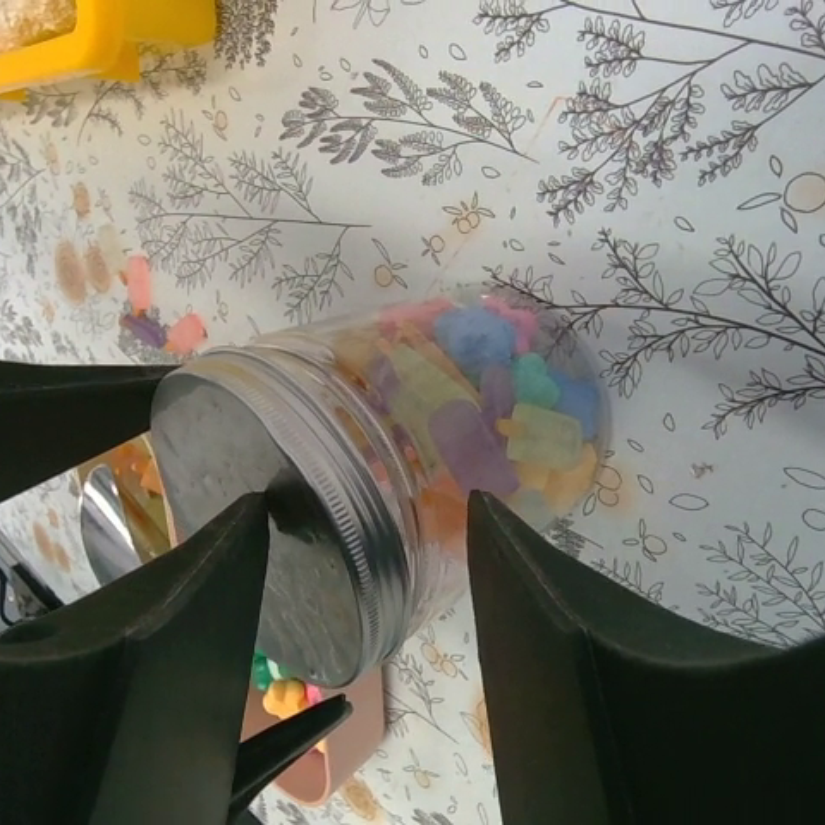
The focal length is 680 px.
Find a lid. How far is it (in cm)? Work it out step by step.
Location: (241, 421)
Endpoints: (202, 357), (355, 678)
Span in the image = sqrt((355 - 202)^2 + (678 - 357)^2) = 356 px
Actual span: about 7.8 cm
Distance from the camera = focal length * actual span / span in the image = 680 * 7.8 / 356 = 14.9 cm
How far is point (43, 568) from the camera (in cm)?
64.2
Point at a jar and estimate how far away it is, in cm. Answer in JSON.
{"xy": [366, 421], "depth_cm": 14.4}
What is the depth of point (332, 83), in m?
0.238
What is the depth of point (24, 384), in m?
0.157
